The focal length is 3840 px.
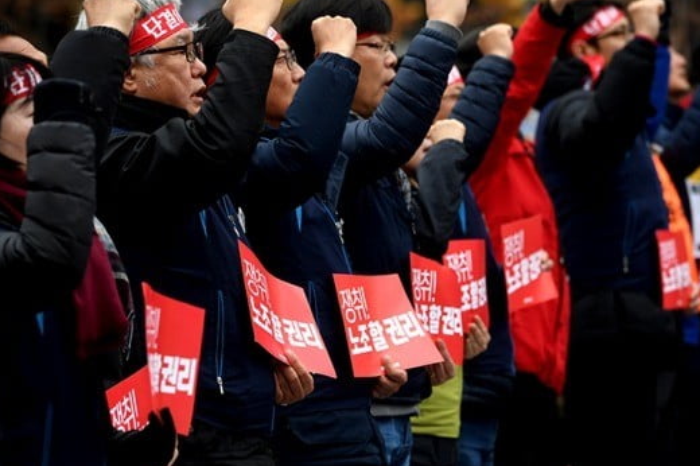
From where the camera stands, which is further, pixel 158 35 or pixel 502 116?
pixel 502 116

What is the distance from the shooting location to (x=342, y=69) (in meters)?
10.3

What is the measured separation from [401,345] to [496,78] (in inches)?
99.3

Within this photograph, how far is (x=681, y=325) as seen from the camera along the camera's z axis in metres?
17.1

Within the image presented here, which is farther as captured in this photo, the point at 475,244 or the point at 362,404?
the point at 475,244

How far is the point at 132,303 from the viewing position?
926cm

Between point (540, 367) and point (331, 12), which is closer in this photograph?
point (331, 12)

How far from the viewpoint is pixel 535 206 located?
15.3 metres

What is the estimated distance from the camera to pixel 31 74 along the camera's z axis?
8.48 m

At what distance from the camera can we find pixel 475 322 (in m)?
13.2

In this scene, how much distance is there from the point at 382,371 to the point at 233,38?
5.97ft

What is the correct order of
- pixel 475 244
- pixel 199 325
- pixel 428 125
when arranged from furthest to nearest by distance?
pixel 475 244 > pixel 428 125 > pixel 199 325

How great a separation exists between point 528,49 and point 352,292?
401 centimetres

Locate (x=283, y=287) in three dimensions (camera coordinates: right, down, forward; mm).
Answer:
(-180, 147, 10352)

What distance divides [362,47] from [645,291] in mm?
4662

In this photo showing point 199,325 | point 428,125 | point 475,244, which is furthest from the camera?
point 475,244

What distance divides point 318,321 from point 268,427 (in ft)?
3.87

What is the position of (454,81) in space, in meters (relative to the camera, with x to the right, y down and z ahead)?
(0.40, -0.58, 14.70)

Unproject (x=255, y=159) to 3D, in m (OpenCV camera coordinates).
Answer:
(-0.26, -0.20, 10.33)

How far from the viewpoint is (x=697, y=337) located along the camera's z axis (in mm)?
17771

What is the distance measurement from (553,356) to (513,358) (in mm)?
896

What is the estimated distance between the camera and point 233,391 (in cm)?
966

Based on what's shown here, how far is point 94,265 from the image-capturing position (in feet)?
27.4
